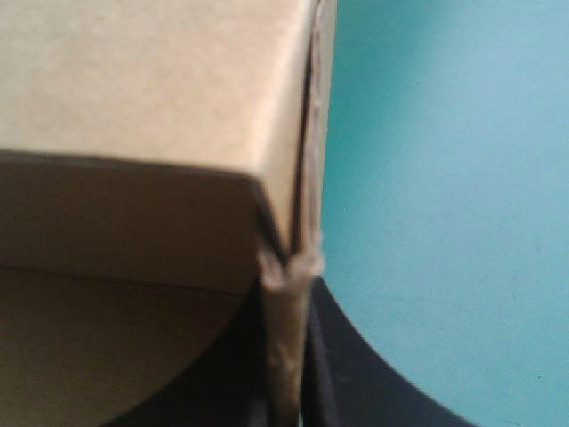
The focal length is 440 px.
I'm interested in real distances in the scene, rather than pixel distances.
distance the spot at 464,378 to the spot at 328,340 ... 16 cm.
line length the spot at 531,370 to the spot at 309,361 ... 18 cm.
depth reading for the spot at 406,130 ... 31 cm.
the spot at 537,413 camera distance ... 20 cm.
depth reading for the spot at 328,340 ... 9 cm.
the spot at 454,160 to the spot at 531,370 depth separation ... 8 cm.
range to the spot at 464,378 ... 21 cm.
